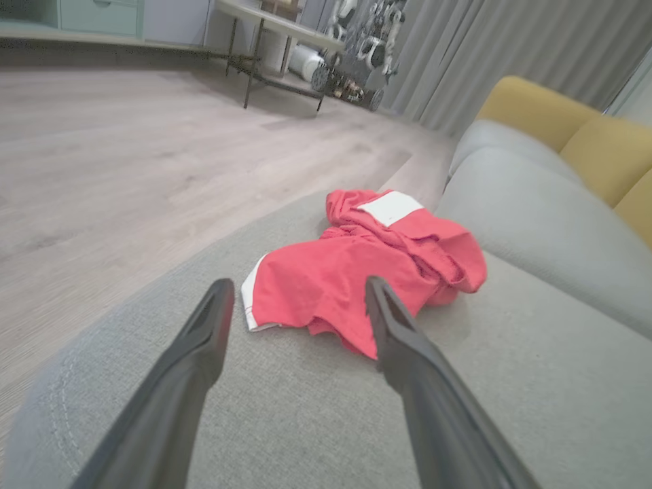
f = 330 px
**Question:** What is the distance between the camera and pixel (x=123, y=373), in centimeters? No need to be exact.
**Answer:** 19 centimeters

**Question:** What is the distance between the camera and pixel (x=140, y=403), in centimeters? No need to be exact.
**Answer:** 6 centimeters

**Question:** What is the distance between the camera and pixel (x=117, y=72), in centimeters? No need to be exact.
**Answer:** 172 centimeters

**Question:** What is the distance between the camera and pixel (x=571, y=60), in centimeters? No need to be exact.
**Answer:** 305 centimeters

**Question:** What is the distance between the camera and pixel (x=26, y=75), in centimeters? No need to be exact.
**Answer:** 131 centimeters

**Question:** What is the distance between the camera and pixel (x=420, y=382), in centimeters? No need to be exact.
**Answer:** 7 centimeters

